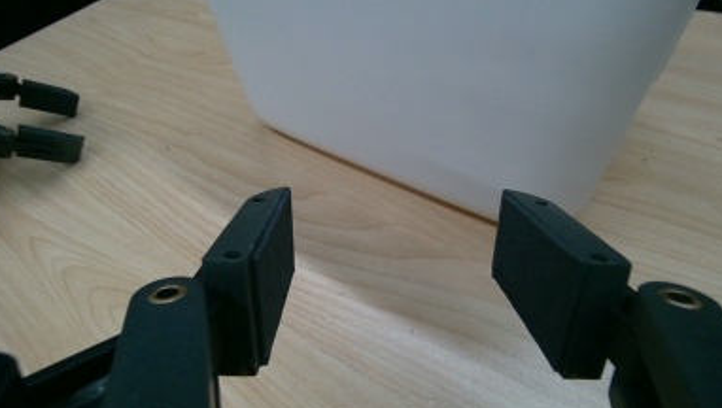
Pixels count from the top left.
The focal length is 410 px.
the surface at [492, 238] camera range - 0.233 m.
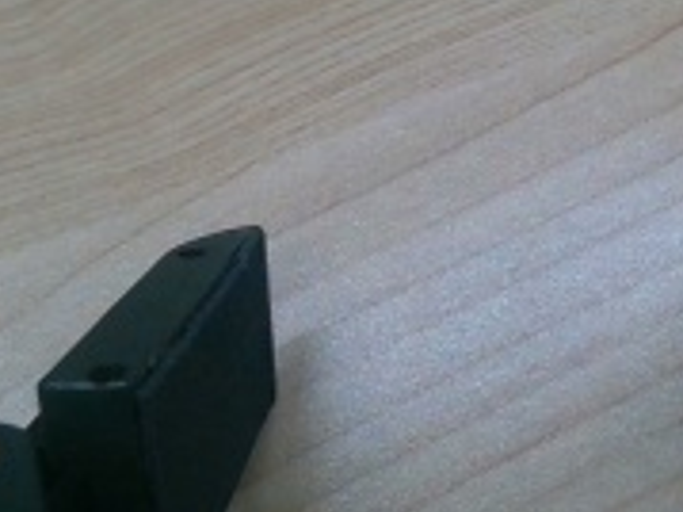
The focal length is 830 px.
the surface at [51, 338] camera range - 0.116 m.
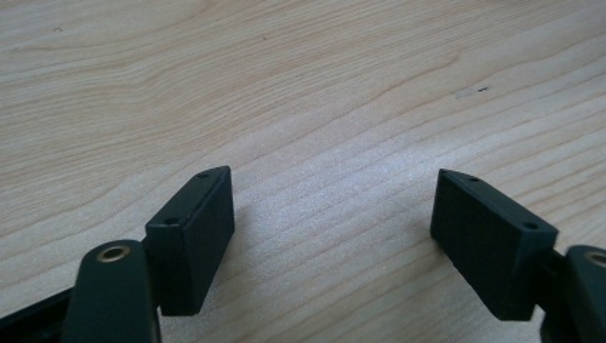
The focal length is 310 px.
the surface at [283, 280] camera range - 0.098 m.
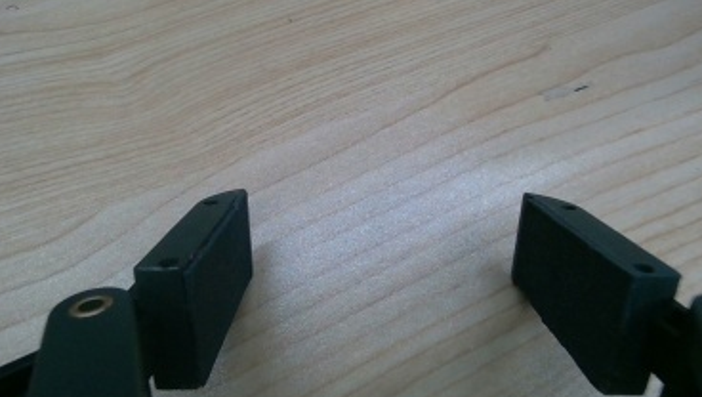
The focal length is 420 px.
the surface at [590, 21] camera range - 0.157 m.
